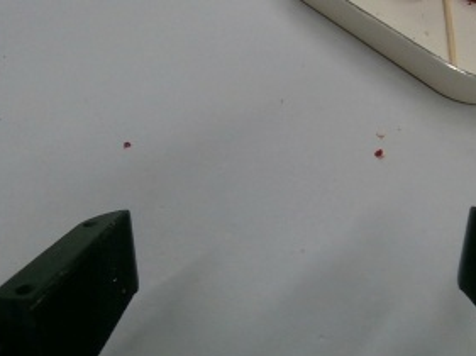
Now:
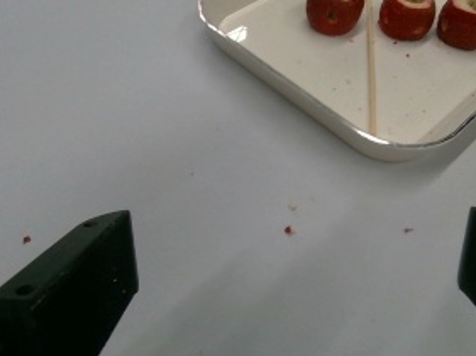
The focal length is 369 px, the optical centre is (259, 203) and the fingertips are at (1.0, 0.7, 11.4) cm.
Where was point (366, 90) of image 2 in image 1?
[445, 41]
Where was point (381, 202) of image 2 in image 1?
[465, 138]
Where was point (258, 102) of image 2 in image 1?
[339, 46]
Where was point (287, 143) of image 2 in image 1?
[369, 82]
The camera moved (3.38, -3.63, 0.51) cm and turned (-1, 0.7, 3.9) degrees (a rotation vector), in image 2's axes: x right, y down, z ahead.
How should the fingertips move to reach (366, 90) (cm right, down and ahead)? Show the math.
Same point in image 1: (445, 41)
Lens distortion: small
Without the rotation = (445, 41) rotated by (1, -0.7, -3.9) degrees = (429, 22)
Parallax in y = 22 - 90 = -68 px
Pixels from centre = 22 - 203 = -181 px
Depth = (focal length * move down - pixels from centre * move ahead) / parallax = (369 * (-3.63) - (-181) * 0.51) / (-68) = (-1339.47 - (-92.31)) / (-68) = -1247.16 / (-68) = 18.3 cm
Right of the camera = (x - centre x) * depth / focal length = (366 - 259) * 18.3 / 369 = 5.3 cm
Down from the camera = (y - centre y) * depth / focal length = (90 - 203) * 18.3 / 369 = -5.6 cm
From the fingertips = (right, down, depth) - fingertips = (5.3, -5.6, 18.3) - (1.0, 0.7, 11.4) = (4.3, -6.3, 6.9) cm
Between the fingers? no
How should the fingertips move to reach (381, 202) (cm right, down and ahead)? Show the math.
Same point in image 1: (465, 138)
Lens distortion: small
Without the rotation = (465, 138) rotated by (1, -0.7, -3.9) degrees = (455, 118)
Parallax in y = 118 - 202 = -84 px
Pixels from centre = 118 - 203 = -85 px
Depth = (focal length * move down - pixels from centre * move ahead) / parallax = (369 * (-3.63) - (-85) * 0.51) / (-84) = (-1339.47 - (-43.35)) / (-84) = -1296.12 / (-84) = 15.4 cm
Right of the camera = (x - centre x) * depth / focal length = (381 - 259) * 15.4 / 369 = 5.1 cm
Down from the camera = (y - centre y) * depth / focal length = (202 - 203) * 15.4 / 369 = 0.0 cm
From the fingertips = (right, down, depth) - fingertips = (5.1, 0.0, 15.4) - (1.0, 0.7, 11.4) = (4.1, -0.7, 4.0) cm
Between the fingers? no
